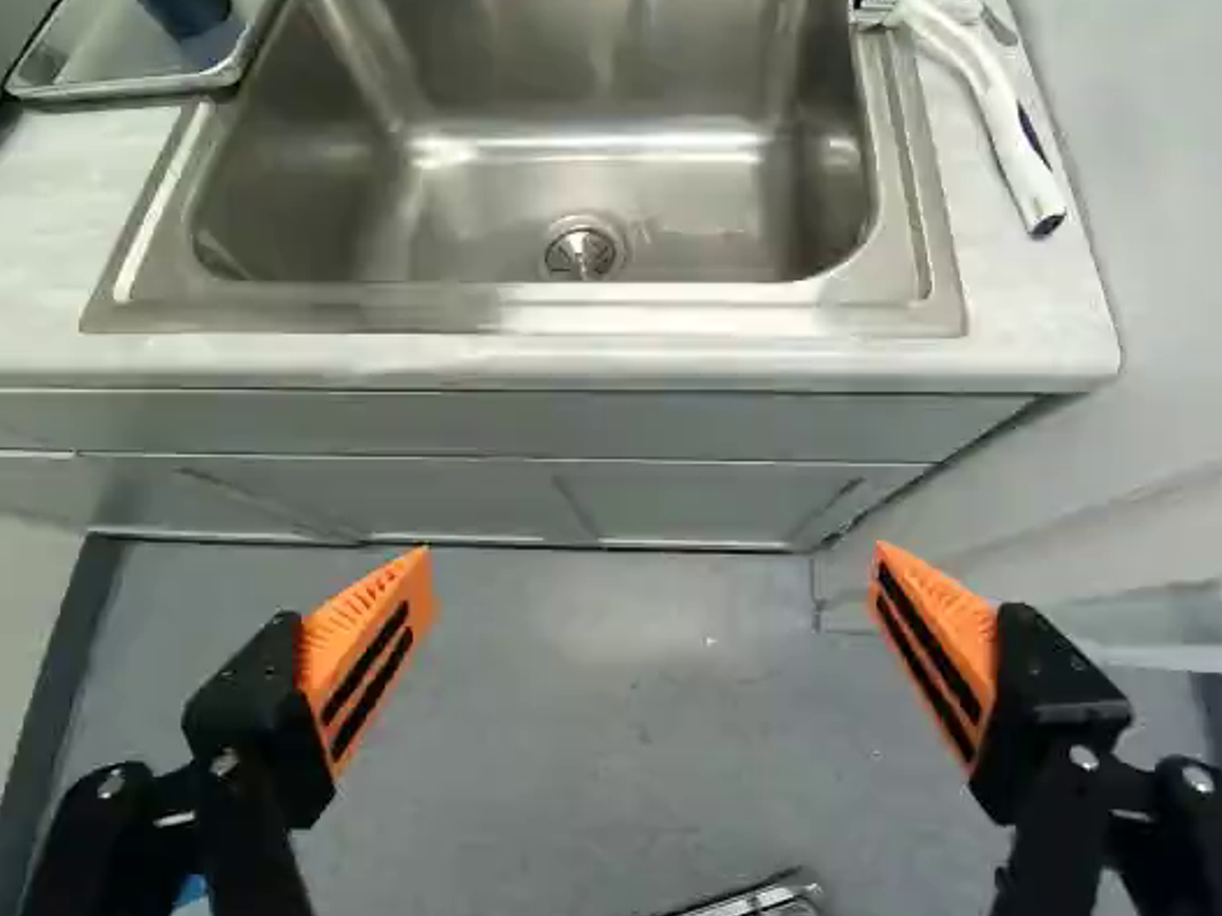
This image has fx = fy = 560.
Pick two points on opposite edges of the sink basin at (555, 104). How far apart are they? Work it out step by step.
True size ≈ 60.4 cm
Edge pixels: (197, 103), (915, 107)
Apparent size = √((915 − 197)² + (107 − 103)²) = 718 px
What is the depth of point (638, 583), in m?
1.151
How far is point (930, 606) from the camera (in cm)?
14.3
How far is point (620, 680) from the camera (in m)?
1.087
